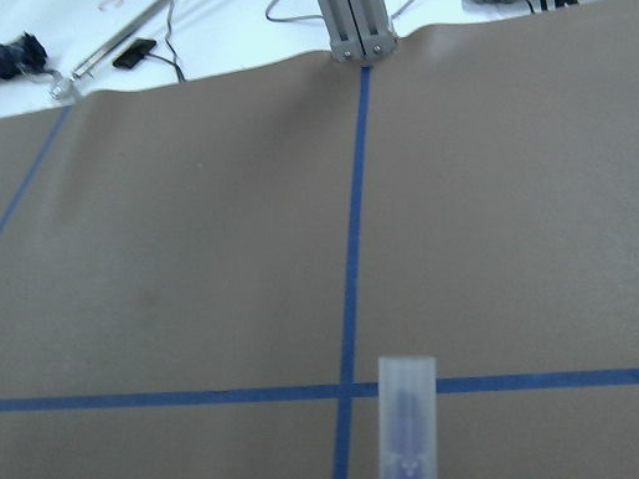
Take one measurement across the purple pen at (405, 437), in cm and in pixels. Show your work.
Real size ≈ 2.2 cm
Endpoints: (380, 437), (436, 437)
Size in pixels = 436 − 380 = 56 px
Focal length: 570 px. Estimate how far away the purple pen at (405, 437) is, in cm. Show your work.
Depth = focal length × real size / size in pixels = 570 × 2.2 / 56 = 22.4 cm
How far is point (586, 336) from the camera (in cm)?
35.2
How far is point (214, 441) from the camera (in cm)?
37.1
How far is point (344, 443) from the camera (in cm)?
35.0
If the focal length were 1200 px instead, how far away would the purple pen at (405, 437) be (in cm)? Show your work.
Depth = focal length × real size / size in pixels = 1200 × 2.2 / 56 = 47.1 cm
